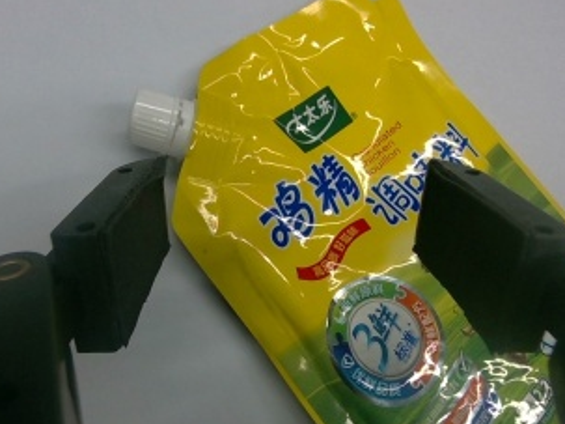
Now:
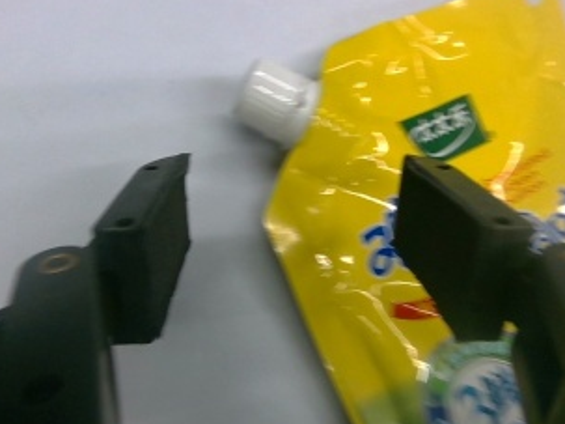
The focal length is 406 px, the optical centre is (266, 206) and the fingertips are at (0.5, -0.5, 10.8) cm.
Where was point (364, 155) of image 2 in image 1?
[247, 154]
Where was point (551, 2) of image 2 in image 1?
out of view
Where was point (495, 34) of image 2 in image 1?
[345, 32]
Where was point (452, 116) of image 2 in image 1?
[317, 107]
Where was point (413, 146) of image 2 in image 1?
[290, 138]
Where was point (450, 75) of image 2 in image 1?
[311, 72]
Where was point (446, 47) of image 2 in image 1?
[305, 48]
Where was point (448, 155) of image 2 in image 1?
[319, 140]
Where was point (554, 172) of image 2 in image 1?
[406, 139]
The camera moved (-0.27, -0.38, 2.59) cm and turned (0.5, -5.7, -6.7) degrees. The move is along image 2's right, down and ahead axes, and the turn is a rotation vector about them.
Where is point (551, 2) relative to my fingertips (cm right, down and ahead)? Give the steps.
Match in image 1: out of view, so can't triangulate
Depth ≈ 17.0 cm
Right of the camera = (x - centre x) × depth / focal length = (551 - 266) × 17.0 / 406 = 11.9 cm
Down from the camera = (y - centre y) × depth / focal length = (2 - 206) × 17.0 / 406 = -8.5 cm
From the fingertips = (right, down, depth) - fingertips = (11.9, -8.5, 17.0) - (0.5, -0.5, 10.8) = (11.4, -8.0, 6.2) cm
Between the fingers? no
